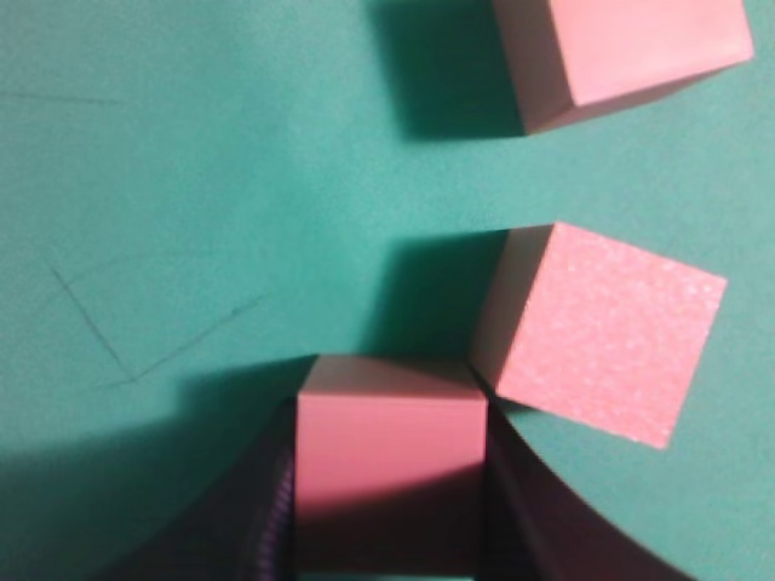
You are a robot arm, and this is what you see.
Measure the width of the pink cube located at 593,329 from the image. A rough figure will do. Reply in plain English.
0.04 m wide.
